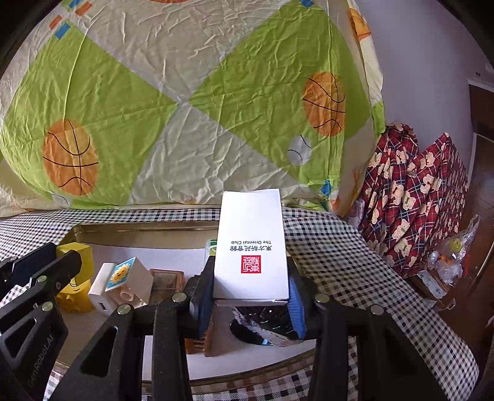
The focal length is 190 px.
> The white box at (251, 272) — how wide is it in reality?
That'd be about 40 mm.
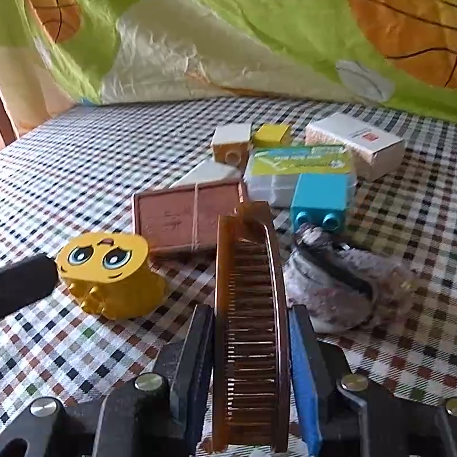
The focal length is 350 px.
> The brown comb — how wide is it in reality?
That'd be about 23 mm.
